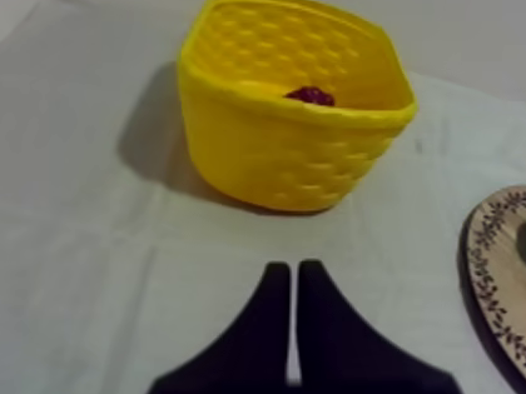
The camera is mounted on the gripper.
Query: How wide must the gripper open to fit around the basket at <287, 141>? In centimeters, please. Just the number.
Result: 17.0
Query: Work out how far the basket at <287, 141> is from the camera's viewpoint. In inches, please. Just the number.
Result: 13.7
